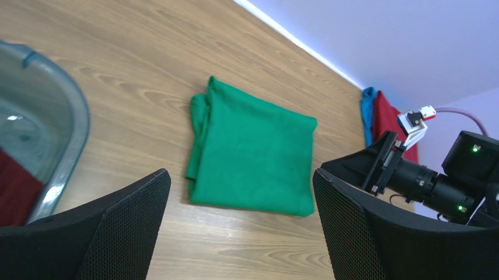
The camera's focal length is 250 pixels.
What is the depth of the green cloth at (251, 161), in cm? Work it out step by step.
Actual size ≈ 19.9 cm
Endpoints: (246, 208), (259, 99)
Size in pixels = √((259 - 246)² + (208 - 99)²) = 110 px
Distance = focal length · actual size / size in pixels = 250 · 19.9 / 110 = 45.2 cm
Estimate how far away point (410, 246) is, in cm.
5.9
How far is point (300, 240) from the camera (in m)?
0.487
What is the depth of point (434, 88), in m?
0.797
